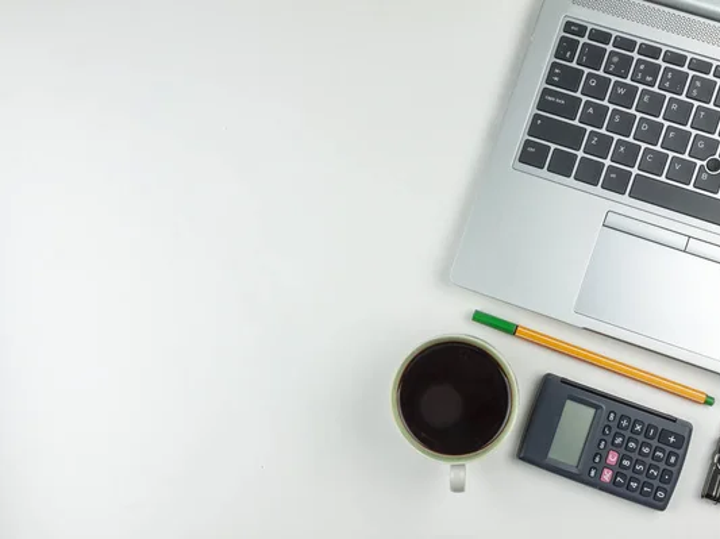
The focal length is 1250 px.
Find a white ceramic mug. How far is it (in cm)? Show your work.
Location: (454, 401)
Endpoints: (453, 335), (458, 491)
Apparent size = √((458 − 453)² + (491 − 335)²) = 156 px
True size ≈ 9.9 cm
Distance = focal length × true size ÷ apparent size = 1250 × 9.9 ÷ 156 = 79.3 cm
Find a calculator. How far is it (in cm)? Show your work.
Location: (605, 442)
Endpoints: (530, 414), (680, 470)
Apparent size = √((680 − 530)² + (470 − 414)²) = 160 px
True size ≈ 10.3 cm
Distance = focal length × true size ÷ apparent size = 1250 × 10.3 ÷ 160 = 80.5 cm
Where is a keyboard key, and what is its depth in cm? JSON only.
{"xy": [700, 207], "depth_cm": 80.1}
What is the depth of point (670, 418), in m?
0.807
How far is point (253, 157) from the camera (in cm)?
85.7
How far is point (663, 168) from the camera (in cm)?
80.6
